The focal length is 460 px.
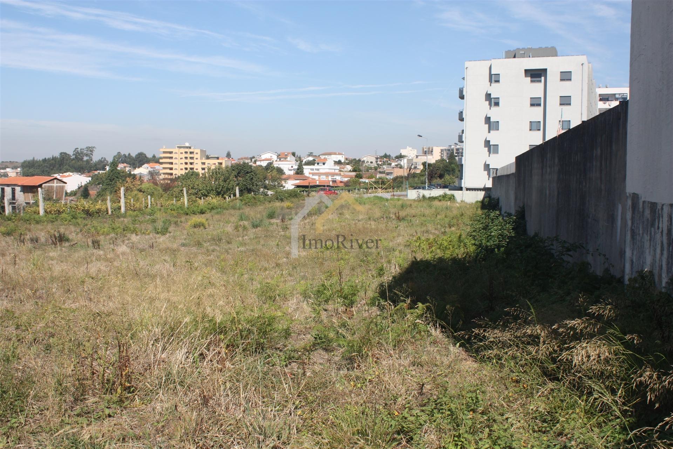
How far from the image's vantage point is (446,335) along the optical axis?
480 centimetres

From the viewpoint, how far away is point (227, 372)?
3682 millimetres

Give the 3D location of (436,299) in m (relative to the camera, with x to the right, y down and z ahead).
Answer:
(1.26, 0.94, 5.81)

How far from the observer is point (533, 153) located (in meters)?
11.6

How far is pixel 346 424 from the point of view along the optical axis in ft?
9.75

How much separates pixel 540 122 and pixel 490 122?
3991 mm

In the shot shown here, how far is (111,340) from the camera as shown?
4082 millimetres

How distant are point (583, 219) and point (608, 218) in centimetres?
116

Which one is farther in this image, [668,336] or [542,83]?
[542,83]

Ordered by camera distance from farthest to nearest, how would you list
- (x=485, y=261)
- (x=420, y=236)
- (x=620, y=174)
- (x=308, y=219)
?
(x=308, y=219) → (x=420, y=236) → (x=485, y=261) → (x=620, y=174)

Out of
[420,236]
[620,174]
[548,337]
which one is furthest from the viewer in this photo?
[420,236]

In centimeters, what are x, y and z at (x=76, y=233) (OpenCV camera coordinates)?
(-831, 27, 1480)

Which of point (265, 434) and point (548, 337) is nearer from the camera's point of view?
point (265, 434)

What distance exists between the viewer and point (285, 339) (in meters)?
4.77

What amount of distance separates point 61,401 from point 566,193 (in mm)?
7602

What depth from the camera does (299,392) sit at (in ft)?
11.6

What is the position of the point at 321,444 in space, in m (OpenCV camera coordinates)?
(-0.09, 1.37, 2.88)

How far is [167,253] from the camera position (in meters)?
10.8

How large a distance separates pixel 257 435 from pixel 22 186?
3066 cm

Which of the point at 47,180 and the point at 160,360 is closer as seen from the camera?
the point at 160,360

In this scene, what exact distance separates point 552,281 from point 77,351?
522 centimetres

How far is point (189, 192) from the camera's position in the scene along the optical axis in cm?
3584

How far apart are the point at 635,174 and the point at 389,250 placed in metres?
6.54
